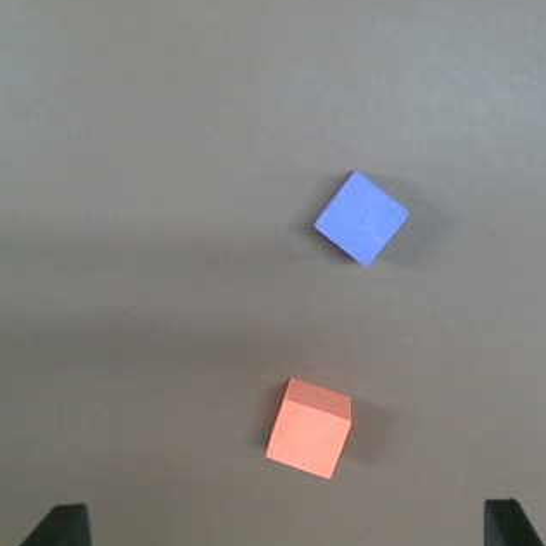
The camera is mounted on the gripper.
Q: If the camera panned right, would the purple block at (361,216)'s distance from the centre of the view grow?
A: no
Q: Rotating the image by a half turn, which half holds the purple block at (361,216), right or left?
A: left
